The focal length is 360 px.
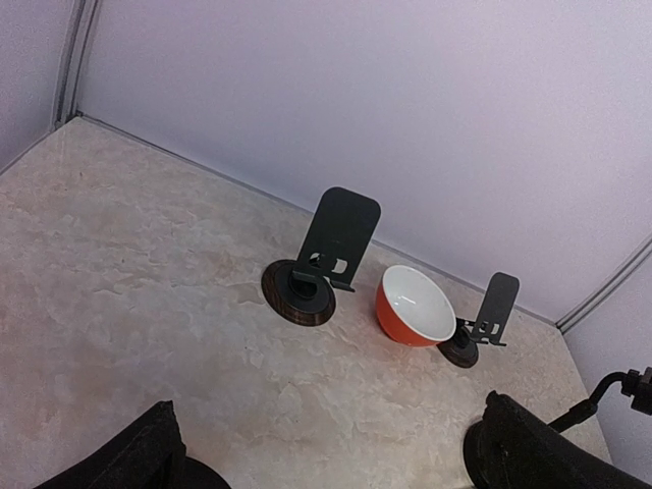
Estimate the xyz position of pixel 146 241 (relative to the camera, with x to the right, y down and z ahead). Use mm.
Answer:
(-189, -3, 346)

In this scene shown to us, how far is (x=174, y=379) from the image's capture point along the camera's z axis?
26.5 cm

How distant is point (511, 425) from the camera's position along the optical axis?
76 millimetres

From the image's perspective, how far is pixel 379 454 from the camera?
0.998ft

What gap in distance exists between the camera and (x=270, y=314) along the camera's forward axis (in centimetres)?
36.7

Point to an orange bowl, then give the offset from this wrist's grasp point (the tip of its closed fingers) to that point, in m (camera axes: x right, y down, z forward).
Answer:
[415, 306], offset (0.117, 0.031, 0.374)

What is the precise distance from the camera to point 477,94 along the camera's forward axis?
0.457 meters

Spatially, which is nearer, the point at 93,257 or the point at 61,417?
the point at 61,417

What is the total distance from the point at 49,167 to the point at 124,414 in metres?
0.305

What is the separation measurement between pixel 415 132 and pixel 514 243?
1.046 feet

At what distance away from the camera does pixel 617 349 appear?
64.5 centimetres

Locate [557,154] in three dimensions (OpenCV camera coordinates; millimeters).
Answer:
(392, -154, 511)

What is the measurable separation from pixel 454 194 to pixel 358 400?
0.379 m

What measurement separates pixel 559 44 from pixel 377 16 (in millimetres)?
276

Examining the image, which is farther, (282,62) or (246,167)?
(246,167)

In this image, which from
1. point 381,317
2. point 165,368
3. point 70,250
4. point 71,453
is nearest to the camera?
point 71,453

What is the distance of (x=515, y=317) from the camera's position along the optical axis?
2.103 ft

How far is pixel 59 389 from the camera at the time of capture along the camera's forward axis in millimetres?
204
